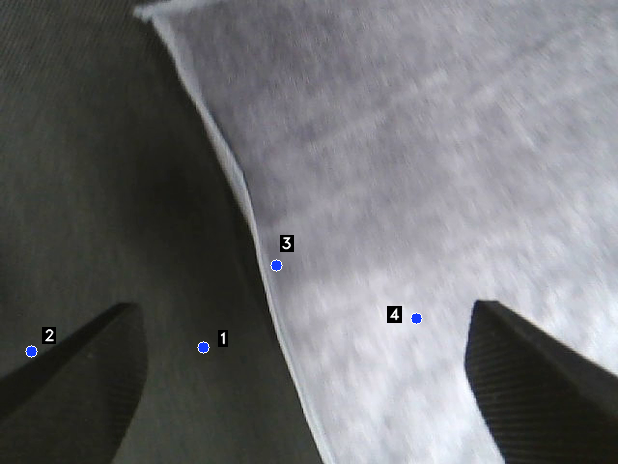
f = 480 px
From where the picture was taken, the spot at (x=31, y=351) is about 22.1 cm away.
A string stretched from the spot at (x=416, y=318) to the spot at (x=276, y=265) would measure 8.0 cm.
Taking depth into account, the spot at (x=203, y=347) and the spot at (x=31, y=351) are 7.7 cm apart.
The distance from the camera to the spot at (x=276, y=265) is 23.5 cm.
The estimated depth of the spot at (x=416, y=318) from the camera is 25.1 cm.
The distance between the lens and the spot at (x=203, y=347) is 23.5 cm.
